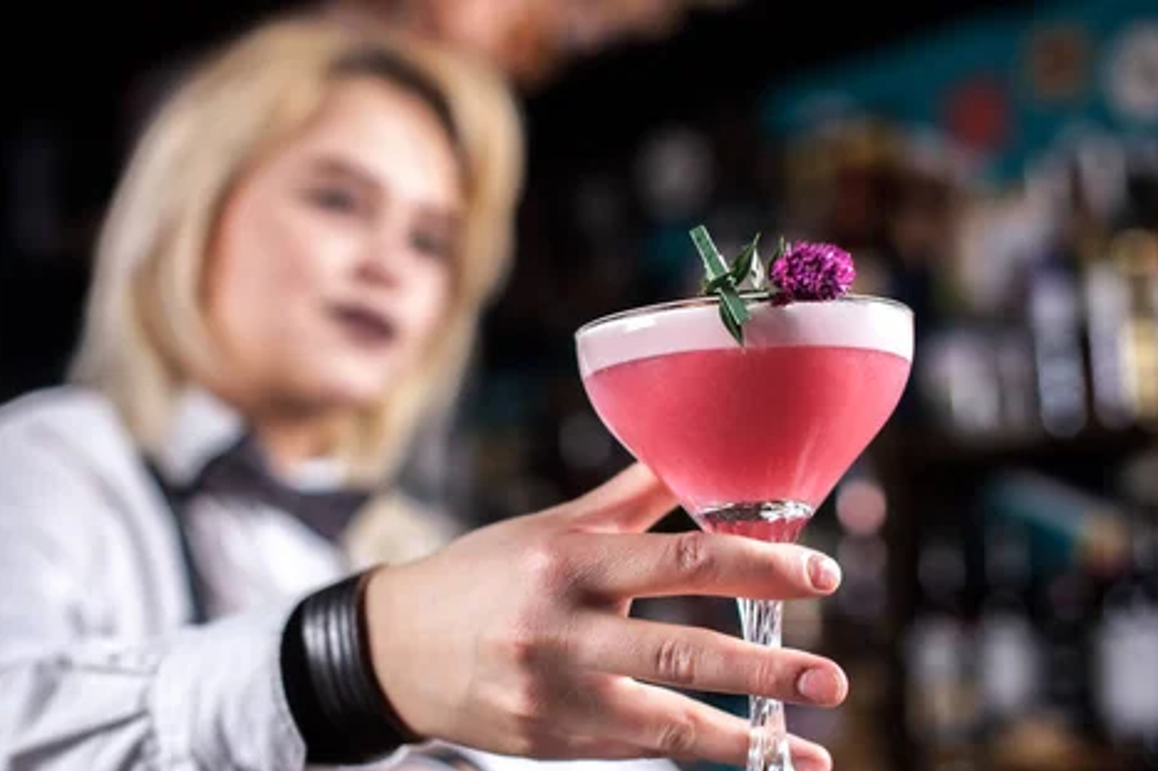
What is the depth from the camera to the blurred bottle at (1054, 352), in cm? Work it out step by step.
Edges: (1050, 267), (1065, 437)
Real size across the line of sight ~ 33.1 cm
Size in pixels = sqrt((1065 - 1050)**2 + (437 - 267)**2) = 171 px
Focal length ~ 1640 px
Distance from the camera = focal length * real size / size in pixels = 1640 * 33.1 / 171 = 317.5 cm
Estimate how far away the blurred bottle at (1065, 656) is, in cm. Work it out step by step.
Edges: (1073, 571), (1083, 739)
Real size across the line of sight ~ 33.6 cm
Size in pixels = sqrt((1083 - 1073)**2 + (739 - 571)**2) = 168 px
Distance from the camera = focal length * real size / size in pixels = 1640 * 33.6 / 168 = 328.0 cm
